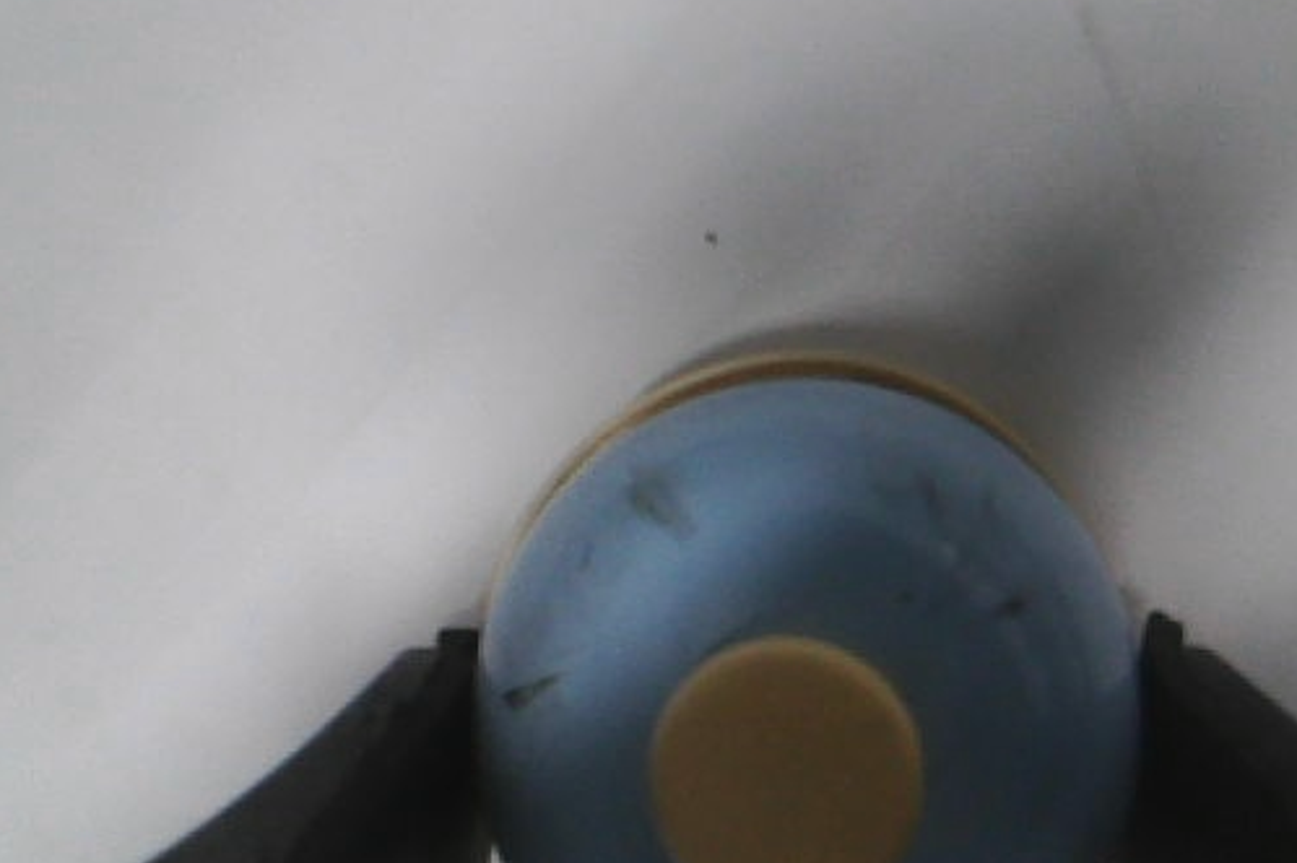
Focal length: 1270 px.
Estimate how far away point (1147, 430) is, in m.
0.132
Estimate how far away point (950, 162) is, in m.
0.133
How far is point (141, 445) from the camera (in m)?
0.136
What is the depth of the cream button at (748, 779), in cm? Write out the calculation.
Physical span ≈ 1.9 cm
Opposite edges: (651, 779), (921, 779)
Span in the image = 921 - 651 = 270 px
Depth = focal length · physical span / span in the image = 1270 · 1.9 / 270 = 8.9 cm
